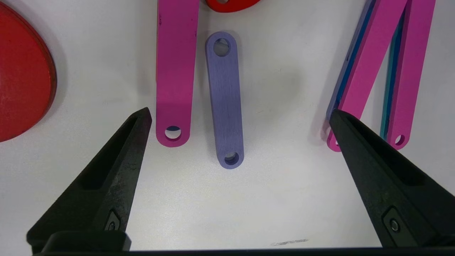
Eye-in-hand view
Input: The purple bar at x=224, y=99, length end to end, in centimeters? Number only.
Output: 8.7
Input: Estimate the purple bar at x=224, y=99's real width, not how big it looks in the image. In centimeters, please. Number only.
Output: 1.9
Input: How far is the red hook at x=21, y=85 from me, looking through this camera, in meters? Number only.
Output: 0.110
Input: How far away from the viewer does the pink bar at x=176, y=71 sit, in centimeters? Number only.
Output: 12.2
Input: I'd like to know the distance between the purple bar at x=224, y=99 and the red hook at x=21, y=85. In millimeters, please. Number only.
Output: 103
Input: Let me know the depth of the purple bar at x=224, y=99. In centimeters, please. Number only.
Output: 14.0
